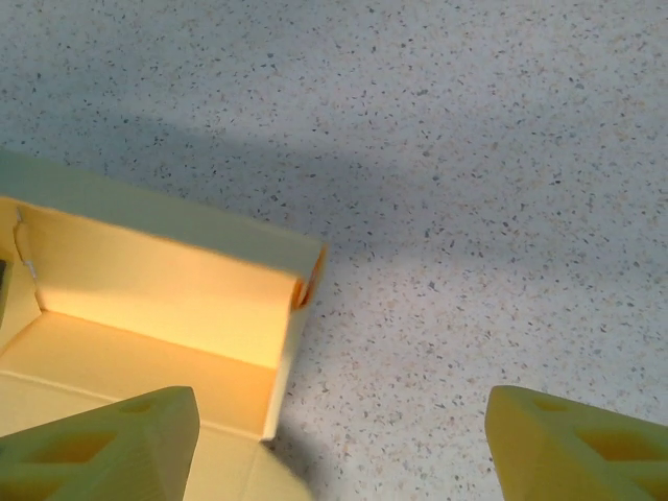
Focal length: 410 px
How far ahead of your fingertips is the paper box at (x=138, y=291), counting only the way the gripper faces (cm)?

11.3 centimetres

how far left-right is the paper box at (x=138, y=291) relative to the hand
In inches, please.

4.1 inches left

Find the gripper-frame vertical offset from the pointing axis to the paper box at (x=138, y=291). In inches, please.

1.5 inches down

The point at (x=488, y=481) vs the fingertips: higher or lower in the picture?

lower

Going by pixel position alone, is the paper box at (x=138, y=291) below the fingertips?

no

